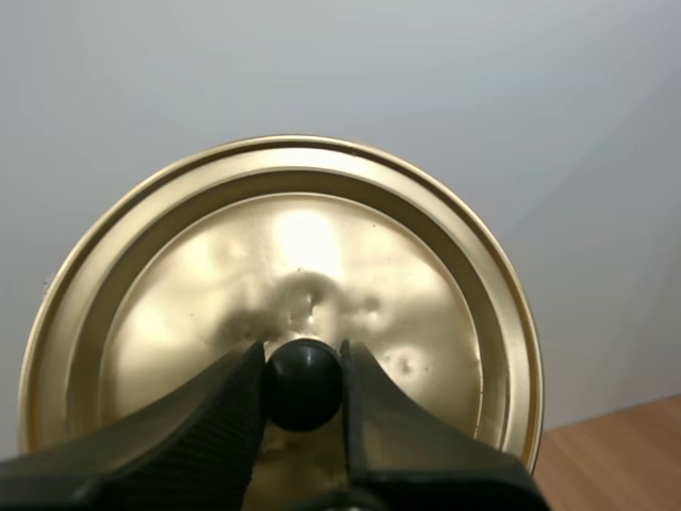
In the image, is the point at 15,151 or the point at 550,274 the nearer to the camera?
the point at 15,151

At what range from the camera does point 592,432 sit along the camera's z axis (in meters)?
0.639

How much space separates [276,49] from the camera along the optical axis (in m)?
0.396

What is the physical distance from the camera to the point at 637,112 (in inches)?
20.43

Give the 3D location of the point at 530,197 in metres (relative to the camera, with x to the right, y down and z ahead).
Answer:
(0.229, -0.072, 0.519)

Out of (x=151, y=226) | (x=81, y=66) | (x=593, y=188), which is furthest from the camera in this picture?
(x=593, y=188)

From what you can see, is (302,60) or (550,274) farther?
(550,274)

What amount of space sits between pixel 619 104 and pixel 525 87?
5.49 inches

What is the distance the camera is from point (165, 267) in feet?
0.500

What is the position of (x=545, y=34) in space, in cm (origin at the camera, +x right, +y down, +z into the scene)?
(22.1, -24.7, 45.9)

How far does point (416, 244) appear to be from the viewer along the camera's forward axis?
0.539 feet

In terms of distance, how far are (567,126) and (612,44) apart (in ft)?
0.337

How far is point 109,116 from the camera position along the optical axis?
14.94 inches

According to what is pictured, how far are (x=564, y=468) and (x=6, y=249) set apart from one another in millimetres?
736

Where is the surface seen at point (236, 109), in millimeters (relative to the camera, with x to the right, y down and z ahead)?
(-109, -142, 404)

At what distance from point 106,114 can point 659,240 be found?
0.711 meters

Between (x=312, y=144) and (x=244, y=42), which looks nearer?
(x=312, y=144)

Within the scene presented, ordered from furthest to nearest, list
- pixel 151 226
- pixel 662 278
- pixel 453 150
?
pixel 662 278 > pixel 453 150 > pixel 151 226

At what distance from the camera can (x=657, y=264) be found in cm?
60.2

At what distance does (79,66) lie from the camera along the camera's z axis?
362mm

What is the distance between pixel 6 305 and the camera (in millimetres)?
416

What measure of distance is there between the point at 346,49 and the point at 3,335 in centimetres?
45.9

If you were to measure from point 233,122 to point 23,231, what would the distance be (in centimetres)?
22.8
